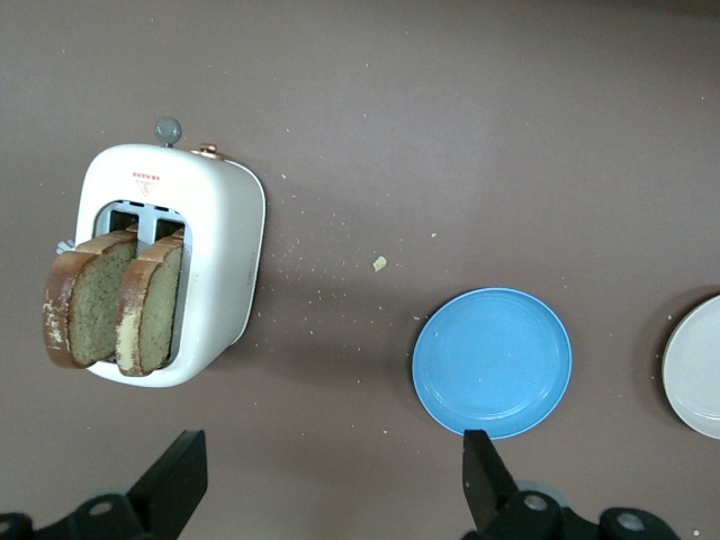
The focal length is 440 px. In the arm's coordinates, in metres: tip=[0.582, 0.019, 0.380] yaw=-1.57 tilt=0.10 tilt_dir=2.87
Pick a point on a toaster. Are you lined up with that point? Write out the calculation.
Toaster: at (161, 190)
Where the gripper would land: (363, 269)
Gap right in the image ≈ -0.167 m
Gap up in the image ≈ 0.098 m
Image right, in the arm's axes = (cos(yaw), sin(yaw)) = (cos(-1.57), sin(-1.57)) = (0.001, -1.000)
Image up, in the arm's axes = (-sin(yaw), cos(yaw)) = (1.000, 0.001)
Move = gap right * image right + gap up * image up = -0.167 * (0.001, -1.000) + 0.098 * (1.000, 0.001) = (0.098, 0.167) m
Goal = tip + move = (0.582, 0.019) + (0.098, 0.167) = (0.680, 0.186) m
Length of the move = sqrt(0.098^2 + 0.167^2) = 0.194 m
Lined up (within 0.02 m)? 0.194 >= 0.02, so no
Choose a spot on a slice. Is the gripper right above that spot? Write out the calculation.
Slice: at (86, 275)
Where the gripper would land: (363, 269)
Gap right in the image ≈ -0.205 m
Gap up in the image ≈ 0.035 m
Image right, in the arm's axes = (cos(yaw), sin(yaw)) = (cos(-1.57), sin(-1.57)) = (0.001, -1.000)
Image up, in the arm's axes = (-sin(yaw), cos(yaw)) = (1.000, 0.001)
Move = gap right * image right + gap up * image up = -0.205 * (0.001, -1.000) + 0.035 * (1.000, 0.001) = (0.035, 0.205) m
Goal = tip + move = (0.582, 0.019) + (0.035, 0.205) = (0.617, 0.224) m
Length of the move = sqrt(0.035^2 + 0.205^2) = 0.208 m
Lined up (within 0.02 m)? 0.208 >= 0.02, so no
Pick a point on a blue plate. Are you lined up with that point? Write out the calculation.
Blue plate: at (493, 354)
Where the gripper would land: (363, 269)
Gap right in the image ≈ 0.163 m
Gap up in the image ≈ -0.113 m
Image right, in the arm's axes = (cos(yaw), sin(yaw)) = (cos(-1.57), sin(-1.57)) = (0.001, -1.000)
Image up, in the arm's axes = (-sin(yaw), cos(yaw)) = (1.000, 0.001)
Move = gap right * image right + gap up * image up = 0.163 * (0.001, -1.000) + (-0.113) * (1.000, 0.001) = (-0.113, -0.163) m
Goal = tip + move = (0.582, 0.019) + (-0.113, -0.163) = (0.469, -0.144) m
Length of the move = sqrt((-0.113)^2 + (-0.163)^2) = 0.198 m
Lined up (within 0.02 m)? 0.198 >= 0.02, so no
